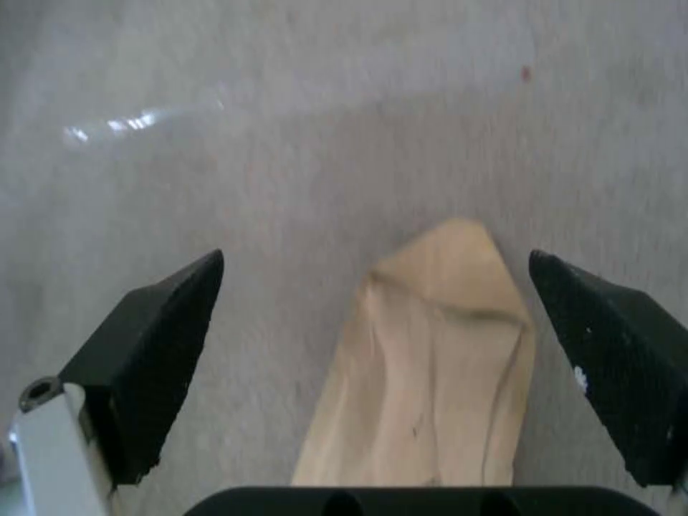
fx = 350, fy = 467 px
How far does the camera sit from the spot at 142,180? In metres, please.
0.319 metres
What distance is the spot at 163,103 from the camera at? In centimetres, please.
34.4 centimetres
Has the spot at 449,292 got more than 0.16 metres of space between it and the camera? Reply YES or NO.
YES
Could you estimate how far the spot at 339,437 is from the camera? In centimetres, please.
19.7 centimetres
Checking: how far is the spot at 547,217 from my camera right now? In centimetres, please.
23.5 centimetres
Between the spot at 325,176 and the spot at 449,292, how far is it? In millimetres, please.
115 millimetres
